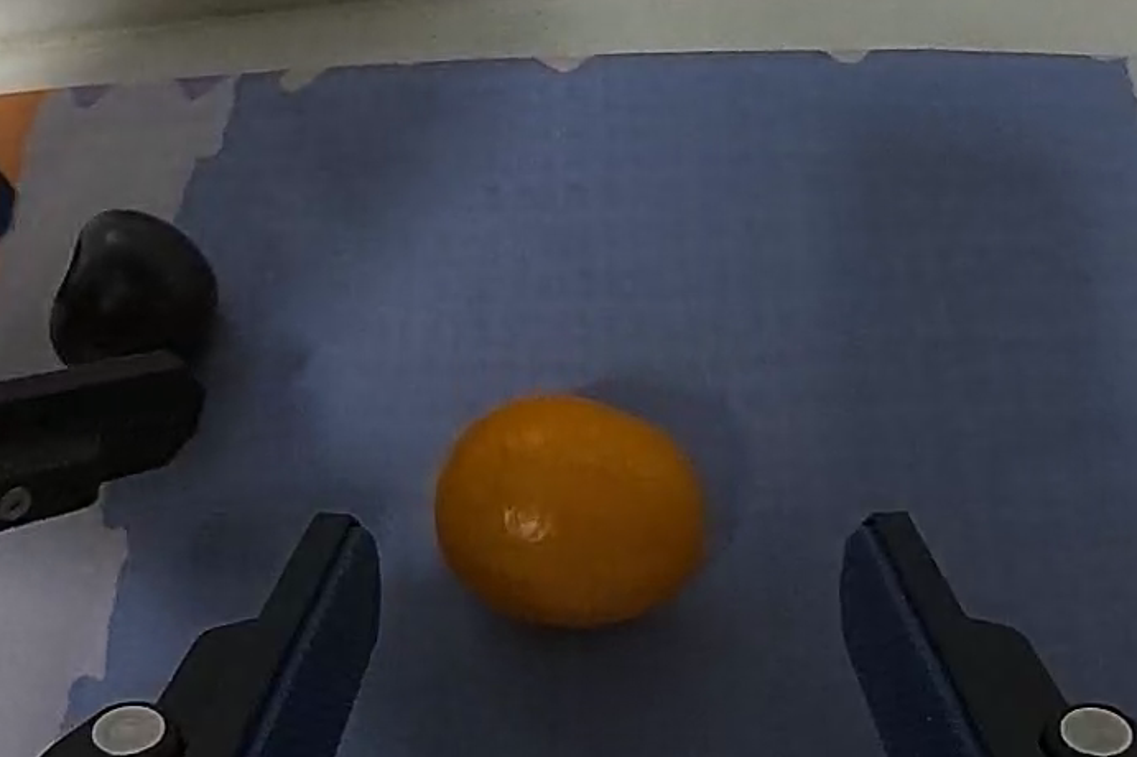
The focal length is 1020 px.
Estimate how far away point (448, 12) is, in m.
0.215
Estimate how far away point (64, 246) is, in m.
0.184
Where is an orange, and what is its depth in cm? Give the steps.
Pixel: (571, 507)
Edge pixels: (433, 512), (705, 512)
Size in the image = 705 - 433 = 272 px
Physical size ≈ 3.5 cm
Depth = focal length × physical size / size in the image = 1020 × 3.5 / 272 = 13.1 cm
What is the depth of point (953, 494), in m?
0.146
